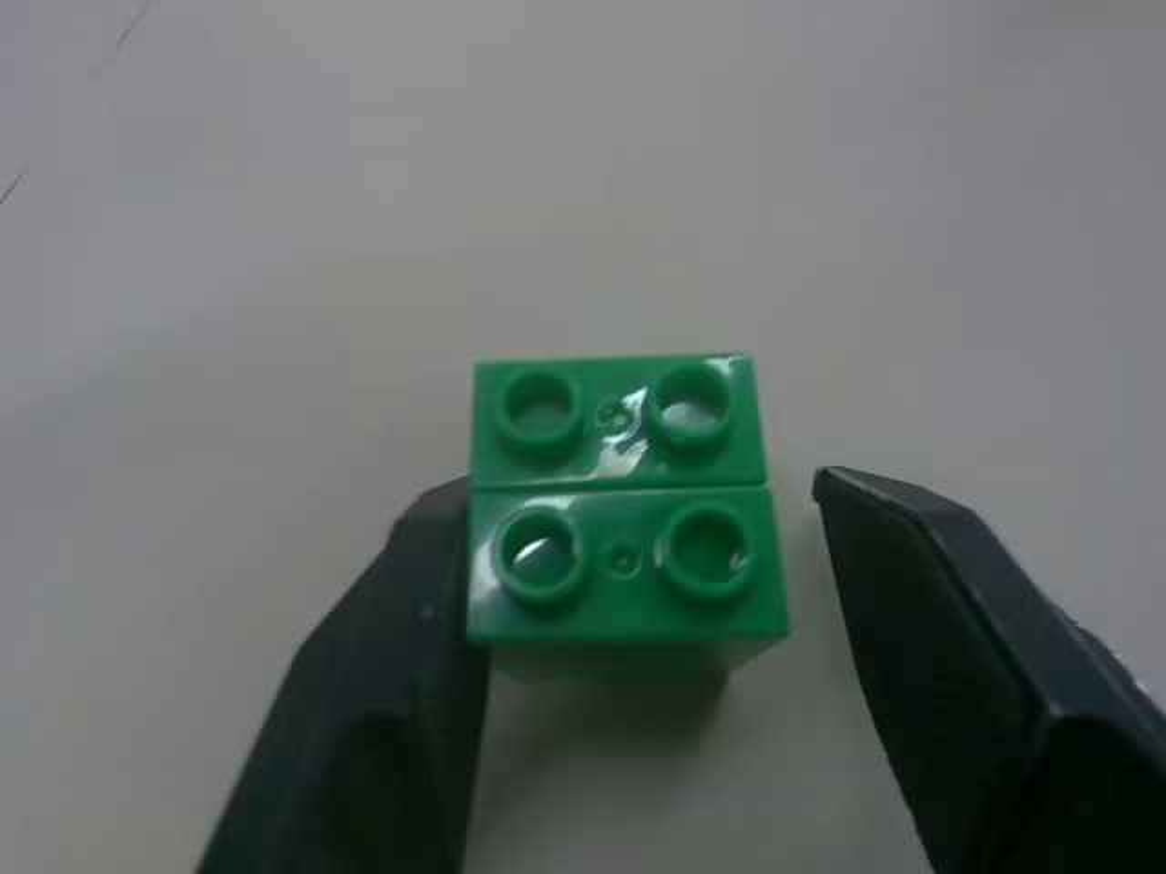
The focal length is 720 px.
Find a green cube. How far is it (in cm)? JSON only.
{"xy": [625, 516], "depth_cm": 7.7}
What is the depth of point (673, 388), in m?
0.08
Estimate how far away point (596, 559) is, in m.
0.07
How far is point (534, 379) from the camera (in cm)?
8.4
